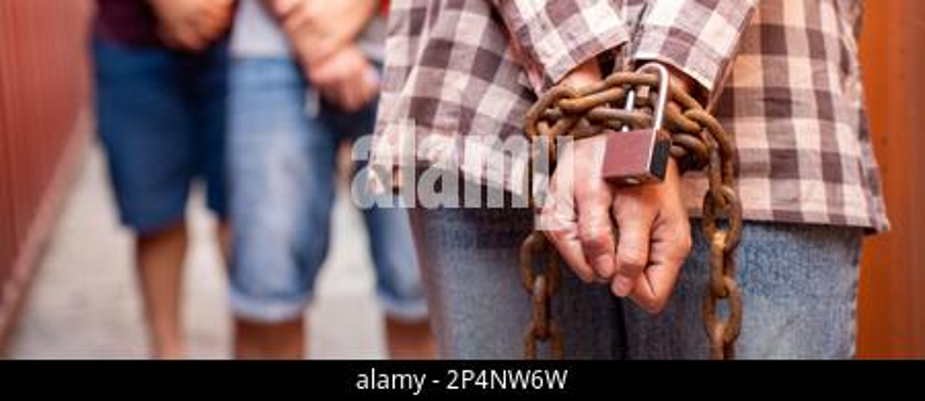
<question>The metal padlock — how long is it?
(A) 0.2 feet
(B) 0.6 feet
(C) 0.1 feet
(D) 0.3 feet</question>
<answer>D</answer>
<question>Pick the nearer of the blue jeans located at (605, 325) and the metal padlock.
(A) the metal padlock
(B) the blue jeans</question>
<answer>A</answer>
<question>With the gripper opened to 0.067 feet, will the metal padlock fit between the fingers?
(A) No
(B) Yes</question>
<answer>A</answer>
